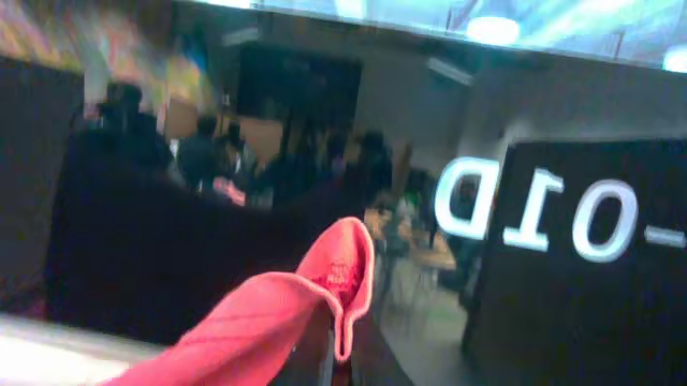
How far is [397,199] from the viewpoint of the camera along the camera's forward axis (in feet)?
1.334

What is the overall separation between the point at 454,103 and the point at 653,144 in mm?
216

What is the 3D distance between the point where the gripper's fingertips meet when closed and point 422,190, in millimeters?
324

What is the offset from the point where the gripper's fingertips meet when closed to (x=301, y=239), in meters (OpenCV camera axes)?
(-0.047, 0.022, 0.326)

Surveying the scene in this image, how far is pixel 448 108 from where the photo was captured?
0.387 m

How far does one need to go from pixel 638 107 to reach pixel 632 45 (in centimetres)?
6.6

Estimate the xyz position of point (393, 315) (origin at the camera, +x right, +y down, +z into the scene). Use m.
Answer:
(0.066, 0.153, 0.430)

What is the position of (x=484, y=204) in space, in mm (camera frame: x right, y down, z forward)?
(166, 14, 399)

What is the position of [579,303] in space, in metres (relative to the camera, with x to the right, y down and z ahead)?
(0.280, 0.131, 0.405)

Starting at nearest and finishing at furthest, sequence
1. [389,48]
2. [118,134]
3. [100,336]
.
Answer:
1. [389,48]
2. [118,134]
3. [100,336]

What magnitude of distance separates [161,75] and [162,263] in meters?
0.229

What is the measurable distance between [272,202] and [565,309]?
1.211ft

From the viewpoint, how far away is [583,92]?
373 mm

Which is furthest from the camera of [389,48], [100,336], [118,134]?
[100,336]

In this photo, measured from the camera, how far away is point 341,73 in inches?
15.34

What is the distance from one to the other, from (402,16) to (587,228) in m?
0.316

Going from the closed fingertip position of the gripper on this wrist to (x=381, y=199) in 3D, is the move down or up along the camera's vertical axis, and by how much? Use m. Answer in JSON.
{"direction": "up", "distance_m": 0.026}

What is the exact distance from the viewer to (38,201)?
439mm

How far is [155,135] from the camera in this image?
0.414 m

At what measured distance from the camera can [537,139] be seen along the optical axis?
0.384 metres

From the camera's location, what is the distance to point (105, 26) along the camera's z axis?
399 millimetres

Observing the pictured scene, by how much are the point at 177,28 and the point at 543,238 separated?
1.586ft

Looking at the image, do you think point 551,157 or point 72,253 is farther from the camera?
point 72,253

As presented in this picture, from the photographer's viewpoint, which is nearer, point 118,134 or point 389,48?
point 389,48

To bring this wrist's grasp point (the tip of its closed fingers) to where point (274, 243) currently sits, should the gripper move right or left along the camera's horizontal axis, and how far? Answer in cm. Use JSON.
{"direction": "left", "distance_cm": 8.0}

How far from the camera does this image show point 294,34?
0.387 m
